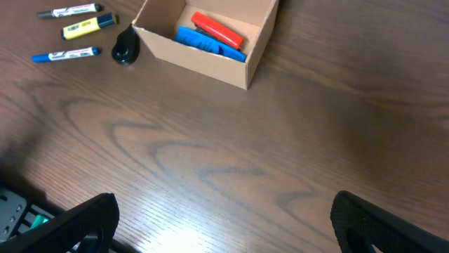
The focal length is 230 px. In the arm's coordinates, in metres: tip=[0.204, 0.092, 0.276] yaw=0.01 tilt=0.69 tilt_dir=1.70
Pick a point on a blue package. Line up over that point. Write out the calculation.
Blue package: pixel (189, 37)
Spot straight below the gripper: (240, 191)
Error right in the picture ≈ -0.088 m
Error up in the picture ≈ 0.268 m
Picture right, in the arm's axes = (cos(yaw), sin(yaw)) = (cos(0.01), sin(0.01)) = (1.000, 0.010)
Picture up, in the arm's axes = (-sin(yaw), cos(yaw)) = (-0.010, 1.000)
Move = error right · picture right + error up · picture up = -0.088 · (1.000, 0.010) + 0.268 · (-0.010, 1.000) = (-0.091, 0.267) m
Goal = tip + move = (0.204, 0.092) + (-0.091, 0.267) = (0.113, 0.359) m
Length of the move = √((-0.091)² + 0.267²) = 0.282 m
Lined up before moving (within 0.02 m)? 0.282 ≥ 0.02, so no
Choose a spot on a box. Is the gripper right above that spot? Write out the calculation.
Box: pixel (247, 16)
Spot straight below the gripper: (240, 191)
Error right in the picture ≈ 0.016 m
Error up in the picture ≈ 0.315 m
Picture right, in the arm's axes = (cos(yaw), sin(yaw)) = (cos(0.01), sin(0.01)) = (1.000, 0.010)
Picture up, in the arm's axes = (-sin(yaw), cos(yaw)) = (-0.010, 1.000)
Move = error right · picture right + error up · picture up = 0.016 · (1.000, 0.010) + 0.315 · (-0.010, 1.000) = (0.013, 0.315) m
Goal = tip + move = (0.204, 0.092) + (0.013, 0.315) = (0.217, 0.407) m
Length of the move = √(0.013² + 0.315²) = 0.315 m
Lined up (within 0.02 m)? 0.315 ≥ 0.02, so no
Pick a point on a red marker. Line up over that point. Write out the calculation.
Red marker: pixel (219, 31)
Spot straight below the gripper: (240, 191)
Error right in the picture ≈ -0.033 m
Error up in the picture ≈ 0.270 m
Picture right, in the arm's axes = (cos(yaw), sin(yaw)) = (cos(0.01), sin(0.01)) = (1.000, 0.010)
Picture up, in the arm's axes = (-sin(yaw), cos(yaw)) = (-0.010, 1.000)
Move = error right · picture right + error up · picture up = -0.033 · (1.000, 0.010) + 0.270 · (-0.010, 1.000) = (-0.036, 0.270) m
Goal = tip + move = (0.204, 0.092) + (-0.036, 0.270) = (0.168, 0.362) m
Length of the move = √((-0.036)² + 0.270²) = 0.272 m
Lined up before moving (within 0.02 m)? 0.272 ≥ 0.02, so no
